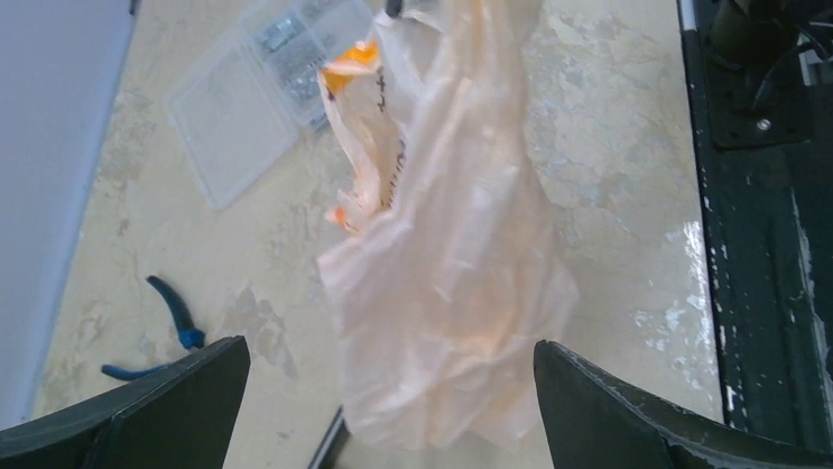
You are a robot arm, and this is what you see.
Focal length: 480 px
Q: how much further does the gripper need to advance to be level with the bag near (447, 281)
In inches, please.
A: 1.6 in
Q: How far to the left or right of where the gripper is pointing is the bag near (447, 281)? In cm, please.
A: Right by 2.1 cm
